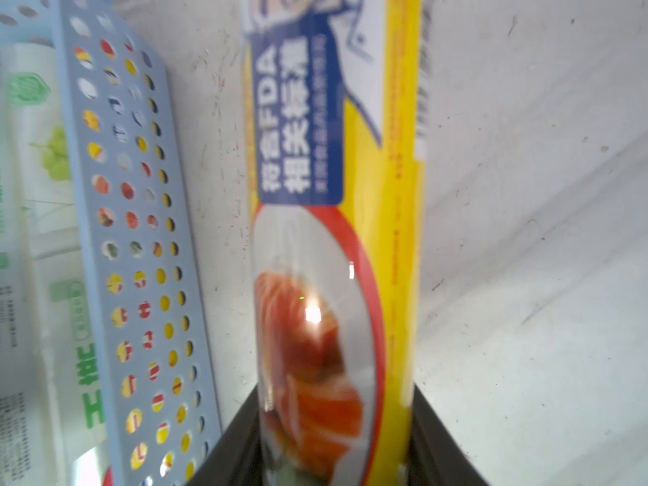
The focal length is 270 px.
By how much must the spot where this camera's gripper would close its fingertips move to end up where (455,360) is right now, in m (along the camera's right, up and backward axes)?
(0.080, -0.020, -0.075)

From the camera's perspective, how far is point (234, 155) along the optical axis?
0.636 feet

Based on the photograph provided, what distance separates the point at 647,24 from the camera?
0.16m

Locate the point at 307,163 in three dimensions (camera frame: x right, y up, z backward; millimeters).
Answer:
(-3, 15, -55)

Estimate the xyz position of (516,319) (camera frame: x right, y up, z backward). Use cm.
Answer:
(12.0, -4.4, -16.6)

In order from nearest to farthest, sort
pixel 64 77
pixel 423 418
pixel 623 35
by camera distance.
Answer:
pixel 423 418
pixel 64 77
pixel 623 35

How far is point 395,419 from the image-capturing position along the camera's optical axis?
0.06 m

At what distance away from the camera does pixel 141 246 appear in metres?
0.15

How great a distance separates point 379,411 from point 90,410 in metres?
0.19

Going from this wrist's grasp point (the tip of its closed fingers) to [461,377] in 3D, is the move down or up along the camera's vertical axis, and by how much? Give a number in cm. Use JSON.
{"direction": "down", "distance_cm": 3.0}

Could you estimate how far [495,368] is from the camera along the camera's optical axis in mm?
168

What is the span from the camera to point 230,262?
0.630 feet

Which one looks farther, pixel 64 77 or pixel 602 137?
pixel 602 137

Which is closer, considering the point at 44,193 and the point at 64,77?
the point at 64,77

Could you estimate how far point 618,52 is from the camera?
158 millimetres

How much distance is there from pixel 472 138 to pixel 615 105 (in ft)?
0.27

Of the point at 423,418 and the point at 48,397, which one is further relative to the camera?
the point at 48,397

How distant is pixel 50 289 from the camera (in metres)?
0.17

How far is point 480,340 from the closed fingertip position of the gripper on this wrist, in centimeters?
12.0

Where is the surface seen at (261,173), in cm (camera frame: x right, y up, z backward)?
(-1.3, 1.4, -5.9)

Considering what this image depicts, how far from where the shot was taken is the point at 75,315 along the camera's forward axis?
166 mm

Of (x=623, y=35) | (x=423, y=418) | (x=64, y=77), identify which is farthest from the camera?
(x=623, y=35)

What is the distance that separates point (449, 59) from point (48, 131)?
254 mm

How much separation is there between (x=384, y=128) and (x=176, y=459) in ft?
0.61

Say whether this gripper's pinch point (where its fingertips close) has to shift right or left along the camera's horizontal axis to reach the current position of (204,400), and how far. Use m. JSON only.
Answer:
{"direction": "left", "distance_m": 0.079}

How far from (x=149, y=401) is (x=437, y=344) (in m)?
0.16

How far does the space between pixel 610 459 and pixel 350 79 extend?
0.25 meters
